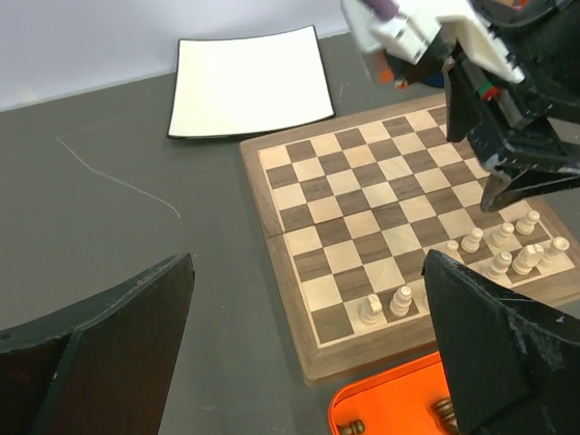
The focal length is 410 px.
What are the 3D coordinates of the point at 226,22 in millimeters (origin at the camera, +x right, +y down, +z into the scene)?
(-97, -299, 617)

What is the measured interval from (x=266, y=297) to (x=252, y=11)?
0.450 meters

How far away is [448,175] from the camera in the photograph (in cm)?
43.5

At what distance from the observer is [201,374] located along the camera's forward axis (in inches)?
14.41

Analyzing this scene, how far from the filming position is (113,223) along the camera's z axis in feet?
1.537

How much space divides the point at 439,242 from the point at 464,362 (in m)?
0.299

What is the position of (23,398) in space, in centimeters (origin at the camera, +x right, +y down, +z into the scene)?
(-4.2, 2.8, 6.5)

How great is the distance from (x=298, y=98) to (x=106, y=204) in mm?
275

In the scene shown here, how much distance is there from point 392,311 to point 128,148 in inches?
15.40

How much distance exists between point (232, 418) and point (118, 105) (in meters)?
0.455

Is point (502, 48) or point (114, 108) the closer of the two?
point (502, 48)

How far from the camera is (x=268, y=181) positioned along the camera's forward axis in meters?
0.451

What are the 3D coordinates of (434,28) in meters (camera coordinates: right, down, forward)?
(0.056, -0.073, 0.152)

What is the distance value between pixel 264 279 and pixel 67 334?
338 millimetres

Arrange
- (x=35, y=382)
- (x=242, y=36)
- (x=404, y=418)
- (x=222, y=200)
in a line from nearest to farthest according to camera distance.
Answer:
(x=35, y=382)
(x=404, y=418)
(x=222, y=200)
(x=242, y=36)

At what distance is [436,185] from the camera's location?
1.407 feet

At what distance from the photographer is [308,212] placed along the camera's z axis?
0.423 meters

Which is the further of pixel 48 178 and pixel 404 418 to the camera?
pixel 48 178

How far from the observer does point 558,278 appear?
1.183ft

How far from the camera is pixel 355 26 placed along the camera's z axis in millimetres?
166

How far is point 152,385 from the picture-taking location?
0.374 ft

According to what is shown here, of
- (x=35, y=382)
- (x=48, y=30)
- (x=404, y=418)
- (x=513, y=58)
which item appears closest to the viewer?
(x=35, y=382)

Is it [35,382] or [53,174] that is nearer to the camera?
[35,382]
